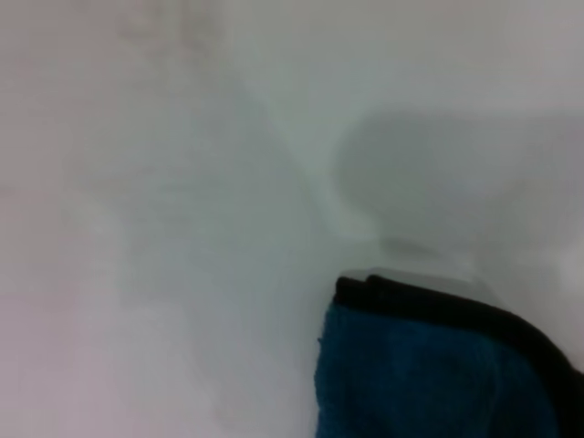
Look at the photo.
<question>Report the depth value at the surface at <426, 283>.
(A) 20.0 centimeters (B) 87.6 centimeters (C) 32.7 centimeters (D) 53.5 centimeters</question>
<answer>(A)</answer>
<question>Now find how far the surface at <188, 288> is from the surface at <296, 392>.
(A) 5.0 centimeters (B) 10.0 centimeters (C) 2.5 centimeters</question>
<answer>(A)</answer>
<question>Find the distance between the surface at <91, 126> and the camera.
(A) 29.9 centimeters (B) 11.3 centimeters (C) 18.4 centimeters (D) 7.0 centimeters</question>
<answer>(C)</answer>
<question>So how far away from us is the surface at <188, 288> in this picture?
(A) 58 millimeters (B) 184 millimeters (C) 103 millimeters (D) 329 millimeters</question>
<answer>(B)</answer>
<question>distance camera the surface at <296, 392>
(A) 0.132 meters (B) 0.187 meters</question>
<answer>(B)</answer>
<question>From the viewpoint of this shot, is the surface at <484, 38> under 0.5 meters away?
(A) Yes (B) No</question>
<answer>(A)</answer>
